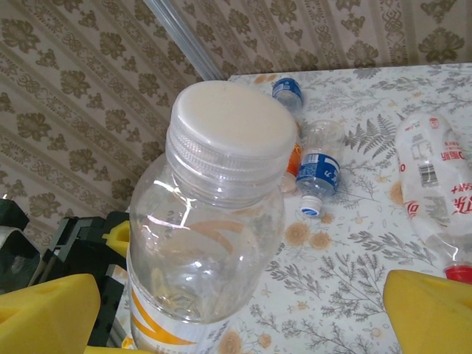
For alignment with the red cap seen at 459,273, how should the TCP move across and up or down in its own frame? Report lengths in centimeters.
right: 23.6 centimeters, then down: 14.9 centimeters
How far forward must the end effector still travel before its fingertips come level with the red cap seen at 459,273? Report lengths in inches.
6.3 inches
